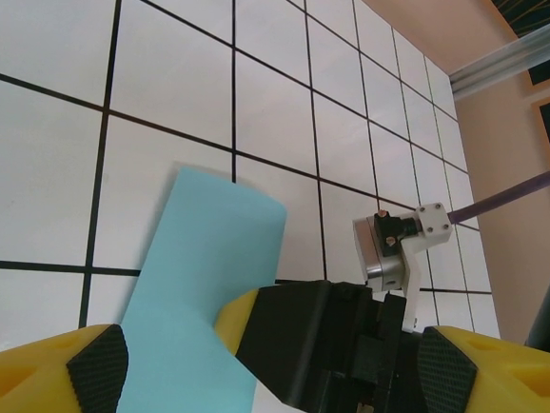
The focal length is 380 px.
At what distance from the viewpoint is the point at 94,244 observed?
0.691 feet

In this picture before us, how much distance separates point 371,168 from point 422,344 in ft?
1.177

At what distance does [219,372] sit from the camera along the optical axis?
244 mm

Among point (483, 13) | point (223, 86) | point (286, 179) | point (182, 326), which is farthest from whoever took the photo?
point (483, 13)

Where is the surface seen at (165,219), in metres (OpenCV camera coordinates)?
(-0.072, 0.008, 0.244)

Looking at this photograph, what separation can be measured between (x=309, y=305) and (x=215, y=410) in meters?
0.110

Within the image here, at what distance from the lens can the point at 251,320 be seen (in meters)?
0.193

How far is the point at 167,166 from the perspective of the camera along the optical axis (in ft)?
0.837

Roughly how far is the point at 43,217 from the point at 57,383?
15.8 cm

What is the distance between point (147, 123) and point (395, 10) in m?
0.486

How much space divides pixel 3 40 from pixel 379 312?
25.0 cm

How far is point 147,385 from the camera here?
0.693ft

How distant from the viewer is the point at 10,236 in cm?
18.4

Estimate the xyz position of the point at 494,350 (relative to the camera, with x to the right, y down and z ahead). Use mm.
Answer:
(44, 29, 76)

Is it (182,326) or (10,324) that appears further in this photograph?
(182,326)

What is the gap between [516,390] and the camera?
6.2 cm

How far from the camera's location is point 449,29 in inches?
24.73

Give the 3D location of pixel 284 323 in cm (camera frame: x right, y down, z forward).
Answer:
(0.5, 5.7, 18.5)

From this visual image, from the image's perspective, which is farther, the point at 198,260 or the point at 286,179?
the point at 286,179

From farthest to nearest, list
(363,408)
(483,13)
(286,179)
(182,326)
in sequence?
(483,13) → (286,179) → (182,326) → (363,408)

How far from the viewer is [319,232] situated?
0.345 m

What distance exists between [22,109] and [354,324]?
0.209m

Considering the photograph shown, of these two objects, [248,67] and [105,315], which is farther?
[248,67]
